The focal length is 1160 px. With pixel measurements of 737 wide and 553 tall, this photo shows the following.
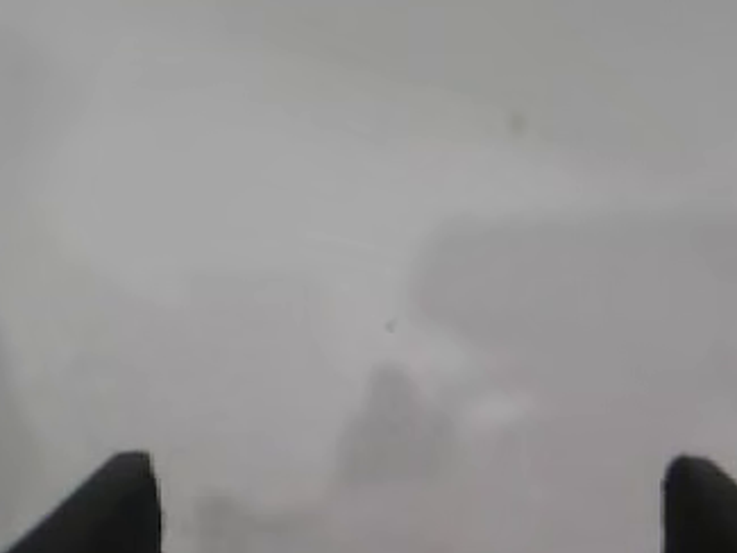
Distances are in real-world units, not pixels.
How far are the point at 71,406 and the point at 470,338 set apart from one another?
89mm

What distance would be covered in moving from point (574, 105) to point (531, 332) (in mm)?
49

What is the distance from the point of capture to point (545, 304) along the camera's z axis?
24.0 centimetres

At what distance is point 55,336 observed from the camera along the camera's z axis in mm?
263

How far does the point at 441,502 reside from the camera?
0.786 ft

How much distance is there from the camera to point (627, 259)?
0.238m

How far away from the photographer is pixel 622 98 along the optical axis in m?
0.243

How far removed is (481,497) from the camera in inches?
9.37

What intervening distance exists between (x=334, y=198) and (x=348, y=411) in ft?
0.152

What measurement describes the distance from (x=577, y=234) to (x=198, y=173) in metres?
0.085

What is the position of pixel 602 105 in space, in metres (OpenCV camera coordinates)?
(0.049, -0.036, 0.243)

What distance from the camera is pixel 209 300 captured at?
256 mm

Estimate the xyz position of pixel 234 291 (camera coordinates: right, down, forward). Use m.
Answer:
(-0.029, 0.003, 0.255)

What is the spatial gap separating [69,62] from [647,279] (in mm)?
140

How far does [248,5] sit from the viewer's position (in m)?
0.264

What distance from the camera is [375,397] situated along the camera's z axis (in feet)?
0.805

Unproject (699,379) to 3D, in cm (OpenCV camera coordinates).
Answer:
(6.6, 2.1, 23.2)

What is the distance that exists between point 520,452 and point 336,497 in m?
0.039
